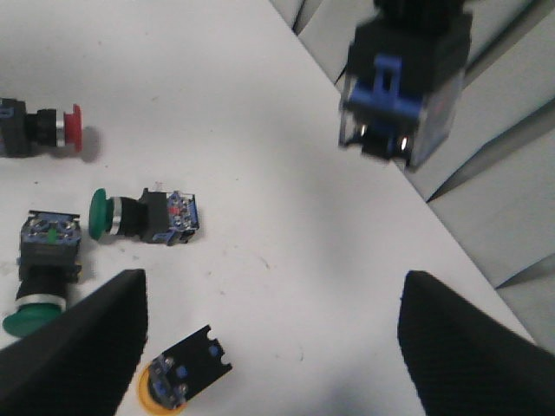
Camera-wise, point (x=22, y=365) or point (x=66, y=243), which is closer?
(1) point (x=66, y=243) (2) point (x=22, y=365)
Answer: 2
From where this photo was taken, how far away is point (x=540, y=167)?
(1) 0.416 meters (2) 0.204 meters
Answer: 1
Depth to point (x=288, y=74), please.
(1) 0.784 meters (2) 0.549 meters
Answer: 2
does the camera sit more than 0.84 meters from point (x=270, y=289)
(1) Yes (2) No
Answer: 2
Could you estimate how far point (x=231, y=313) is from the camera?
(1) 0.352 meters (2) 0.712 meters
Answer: 1
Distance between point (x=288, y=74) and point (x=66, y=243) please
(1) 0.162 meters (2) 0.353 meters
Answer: 2
